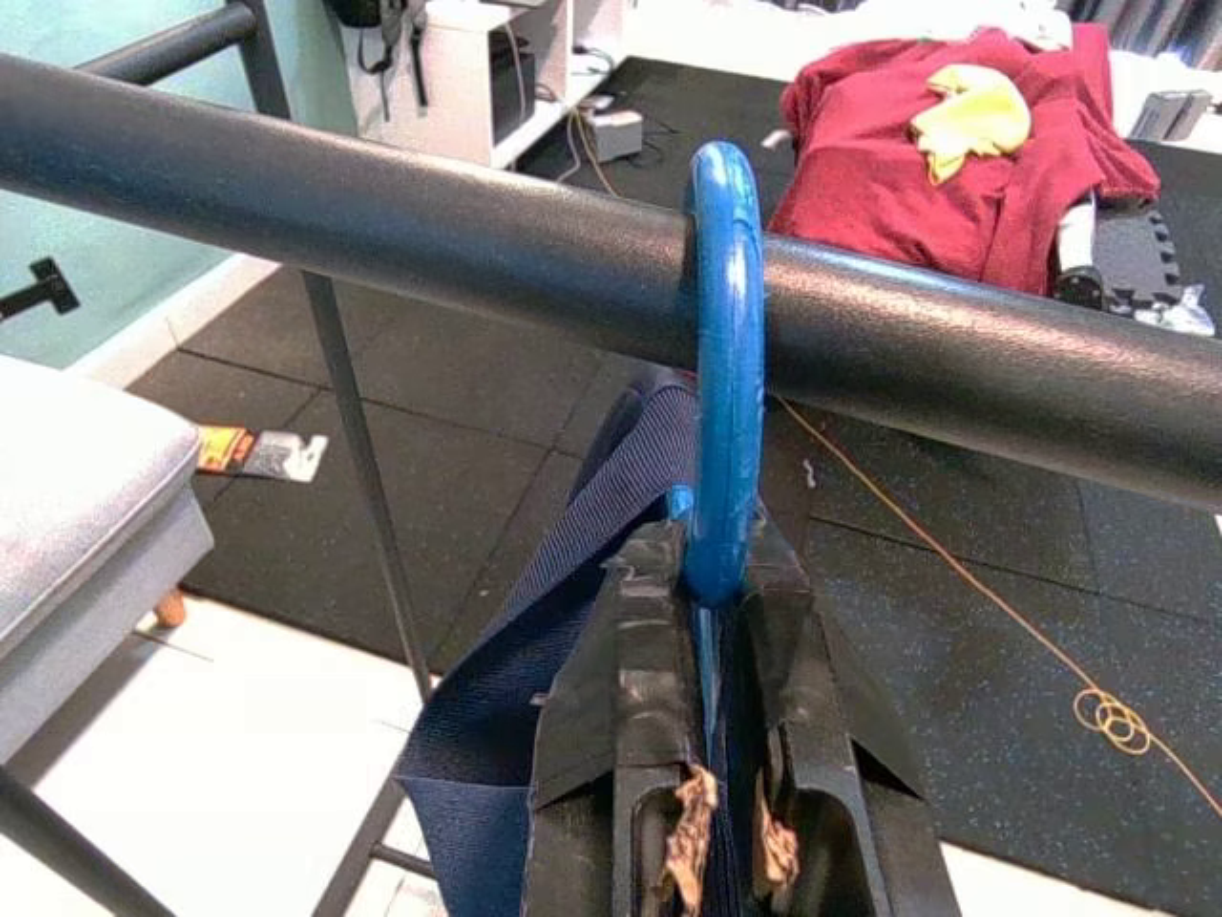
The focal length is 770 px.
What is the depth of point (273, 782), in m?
0.919
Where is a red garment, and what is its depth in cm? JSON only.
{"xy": [886, 188], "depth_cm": 114.8}
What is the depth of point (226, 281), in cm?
150.6
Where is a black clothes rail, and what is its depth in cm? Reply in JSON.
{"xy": [344, 209], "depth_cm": 11.2}
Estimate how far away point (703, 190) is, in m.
0.087
